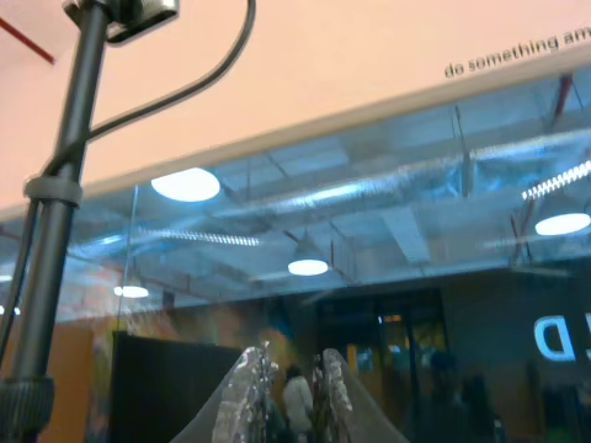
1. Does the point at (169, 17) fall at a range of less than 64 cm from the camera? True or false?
true
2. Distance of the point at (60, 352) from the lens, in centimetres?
approximately 112.2 cm
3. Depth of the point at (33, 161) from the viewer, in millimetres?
approximately 1673 mm
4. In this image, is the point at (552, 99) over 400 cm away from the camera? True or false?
false
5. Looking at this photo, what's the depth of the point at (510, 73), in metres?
approximately 0.957 m
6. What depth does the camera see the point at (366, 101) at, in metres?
approximately 1.073 m
